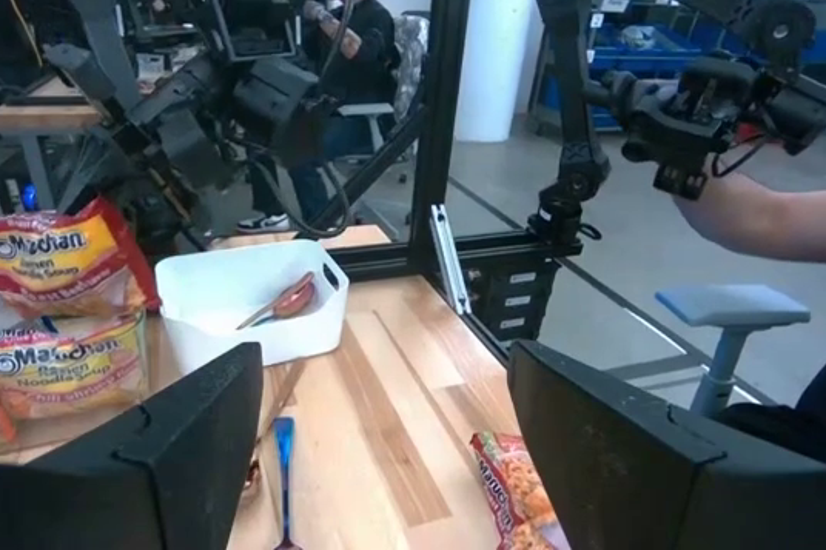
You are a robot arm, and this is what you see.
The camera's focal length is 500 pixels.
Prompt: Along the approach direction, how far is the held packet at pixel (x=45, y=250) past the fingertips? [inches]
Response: 11.1 inches

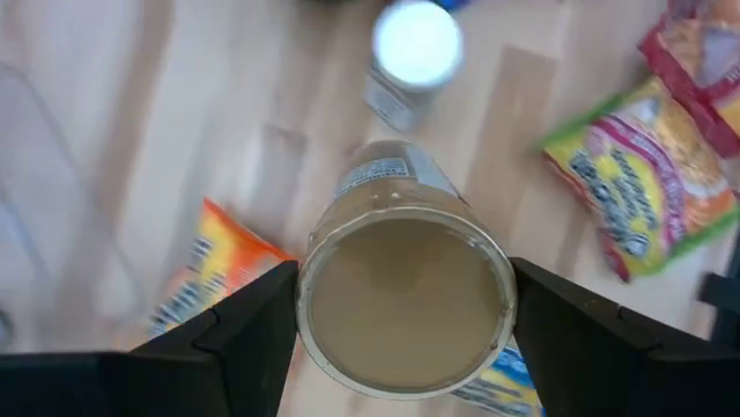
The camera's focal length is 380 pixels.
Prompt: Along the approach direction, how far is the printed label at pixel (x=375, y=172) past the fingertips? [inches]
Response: 1.2 inches

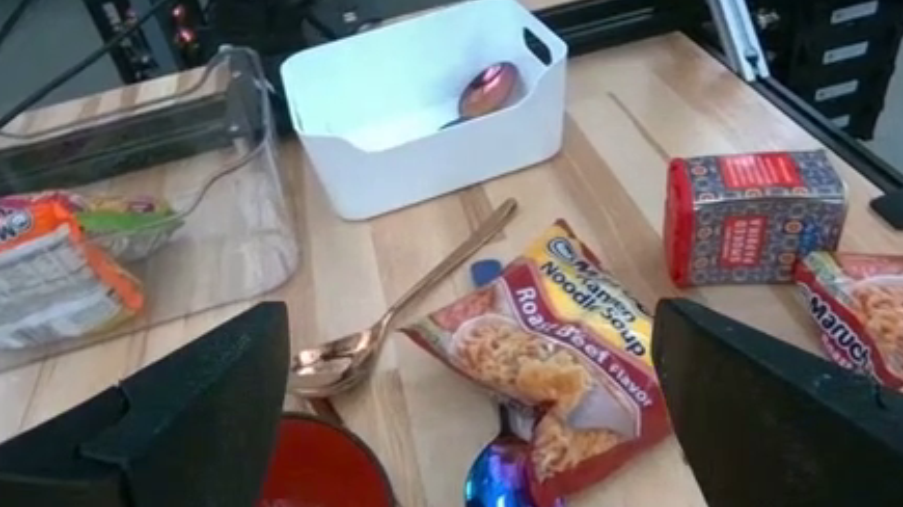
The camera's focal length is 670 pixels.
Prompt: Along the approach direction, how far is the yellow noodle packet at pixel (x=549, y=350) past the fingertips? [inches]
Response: 6.8 inches

